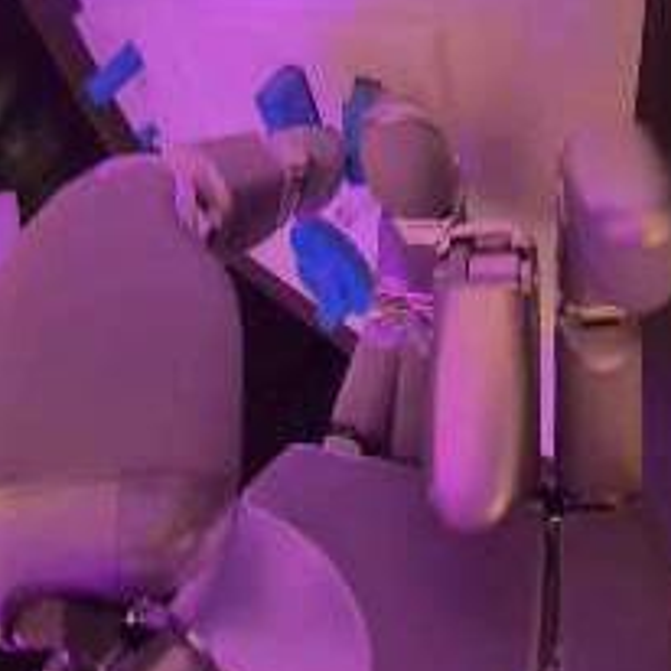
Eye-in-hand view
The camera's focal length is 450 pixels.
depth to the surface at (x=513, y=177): 13 cm
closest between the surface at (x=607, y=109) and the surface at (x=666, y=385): the surface at (x=607, y=109)
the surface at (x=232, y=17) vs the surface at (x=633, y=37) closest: the surface at (x=633, y=37)
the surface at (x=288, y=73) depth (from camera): 15 cm
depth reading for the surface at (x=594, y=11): 8 cm
